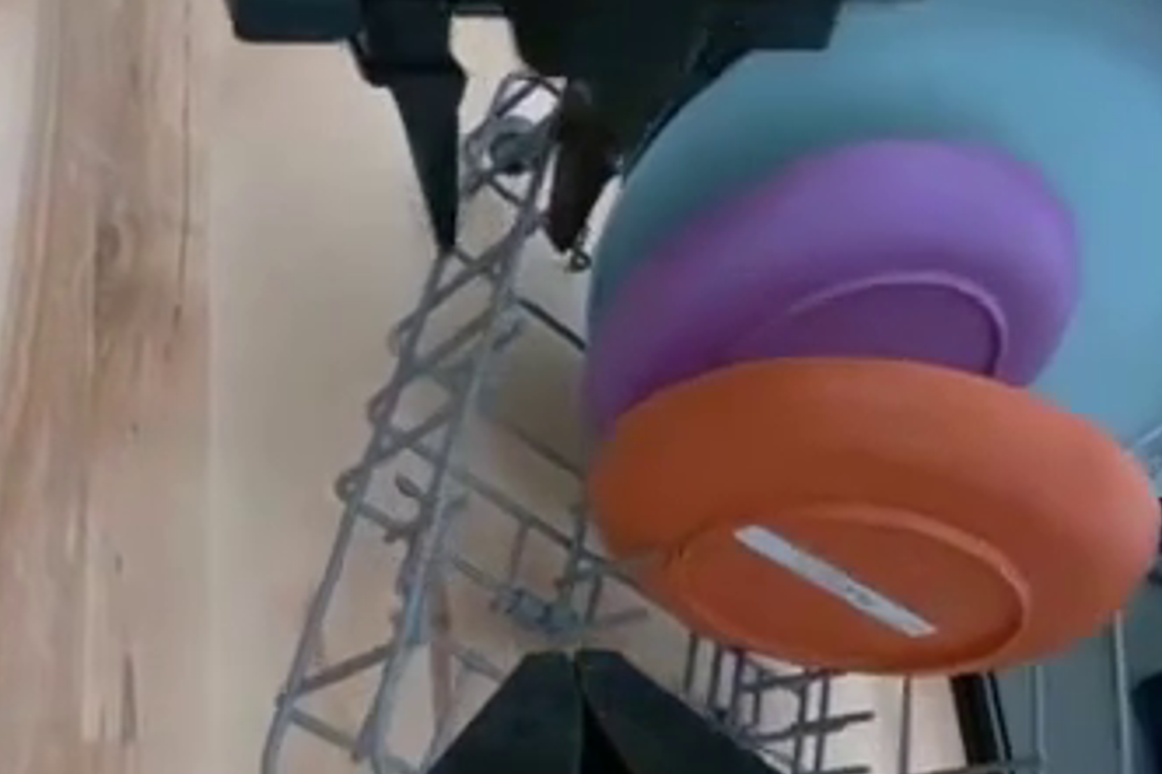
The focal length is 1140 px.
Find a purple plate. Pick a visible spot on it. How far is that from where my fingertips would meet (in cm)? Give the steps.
Where the fingertips would meet: pixel (571, 679), depth ~ 10.9 cm
Purple plate: pixel (894, 253), depth ~ 33.5 cm
Forward = object depth - fingertip depth = 33.5 - 10.9 = 22.6 cm
Right of the fingertips ~ 11.8 cm
Down from the fingertips ~ -8.7 cm
Straight-line distance = sqrt(forward**2 + right**2 + down**2) = sqrt(22.6**2 + 11.8**2 + (-8.7)**2) = 26.9 cm
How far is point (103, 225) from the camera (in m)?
0.408
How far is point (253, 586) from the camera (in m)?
0.401
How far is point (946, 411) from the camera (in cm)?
31.0
